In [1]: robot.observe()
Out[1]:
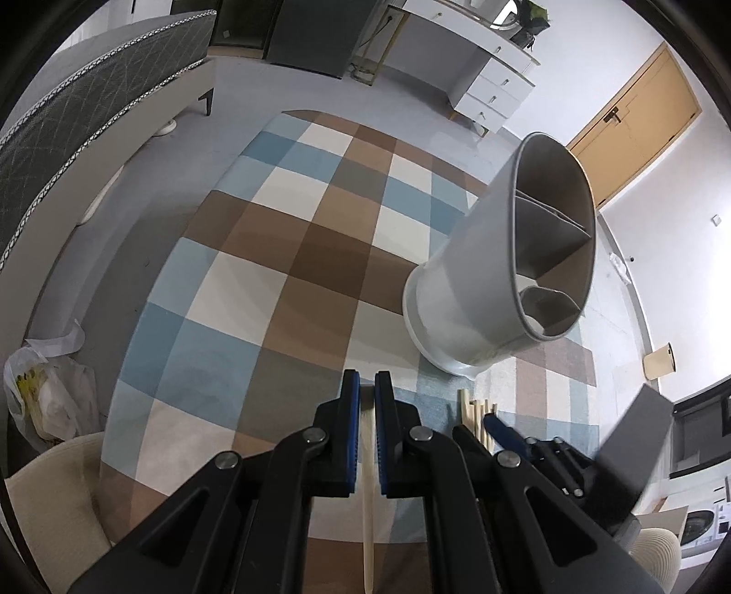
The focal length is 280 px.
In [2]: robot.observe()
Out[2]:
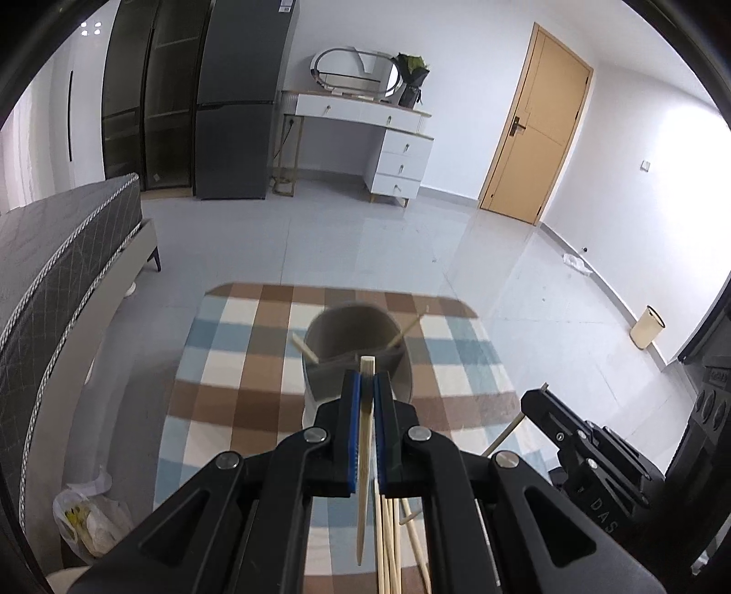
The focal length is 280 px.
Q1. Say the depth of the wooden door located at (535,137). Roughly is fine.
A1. Roughly 78 in

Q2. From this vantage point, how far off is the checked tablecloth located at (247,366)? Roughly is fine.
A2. Roughly 16 in

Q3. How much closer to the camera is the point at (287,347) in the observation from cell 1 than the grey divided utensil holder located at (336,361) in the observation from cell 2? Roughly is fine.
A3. 3 in

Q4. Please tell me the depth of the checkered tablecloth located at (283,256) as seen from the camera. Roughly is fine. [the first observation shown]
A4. Roughly 9 in

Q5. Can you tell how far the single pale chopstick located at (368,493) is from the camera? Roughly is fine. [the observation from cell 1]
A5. Roughly 5 in

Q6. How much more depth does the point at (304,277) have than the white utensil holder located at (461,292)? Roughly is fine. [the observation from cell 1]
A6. Roughly 2 in

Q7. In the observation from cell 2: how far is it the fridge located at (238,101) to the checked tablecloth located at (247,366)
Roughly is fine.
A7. Roughly 61 in

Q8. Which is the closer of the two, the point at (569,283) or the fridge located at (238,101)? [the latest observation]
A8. The fridge located at (238,101)

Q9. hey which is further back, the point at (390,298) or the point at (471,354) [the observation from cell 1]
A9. The point at (390,298)

